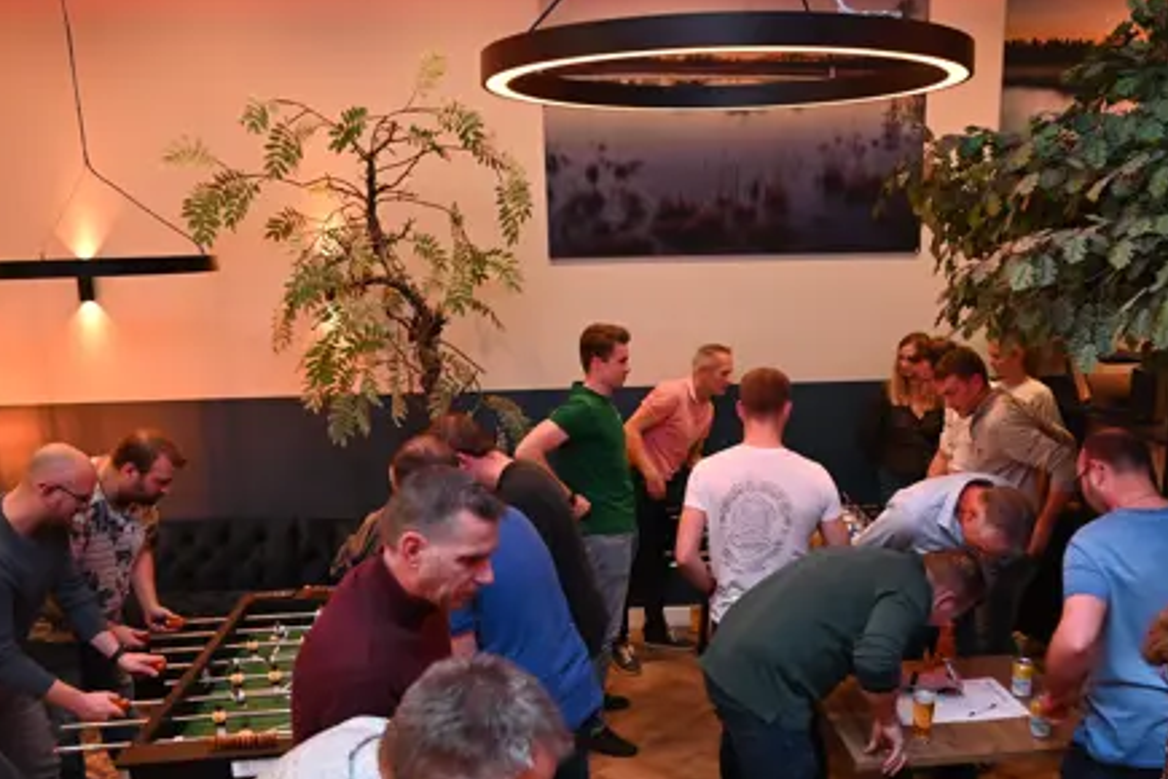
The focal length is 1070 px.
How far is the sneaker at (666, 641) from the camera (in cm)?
598.1
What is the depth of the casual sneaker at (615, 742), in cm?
478.5
